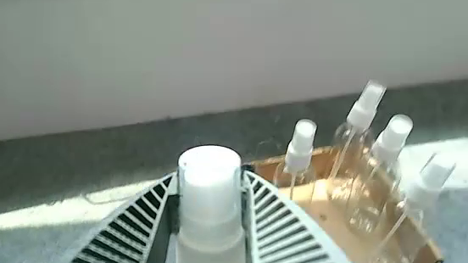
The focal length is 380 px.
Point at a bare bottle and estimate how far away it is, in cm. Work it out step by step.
Position in the image: (380, 174)
Opposite edges: (359, 166), (399, 180)
Size in pixels = sqrt((399 - 359)^2 + (180 - 166)^2) = 42 px
Real size ≈ 4.3 cm
Distance from the camera = focal length * real size / size in pixels = 380 * 4.3 / 42 = 38.9 cm
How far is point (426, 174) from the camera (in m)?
0.298
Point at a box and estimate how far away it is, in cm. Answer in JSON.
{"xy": [325, 212], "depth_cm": 41.7}
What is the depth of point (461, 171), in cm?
43.4
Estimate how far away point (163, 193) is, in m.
0.127
